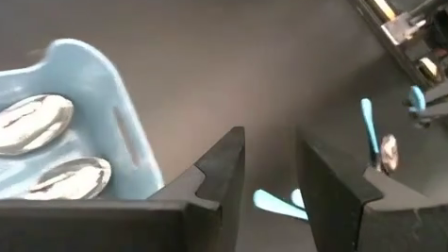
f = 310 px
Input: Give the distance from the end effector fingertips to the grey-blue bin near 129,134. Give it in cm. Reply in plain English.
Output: The fingertips are 12.9 centimetres from the grey-blue bin near 129,134.
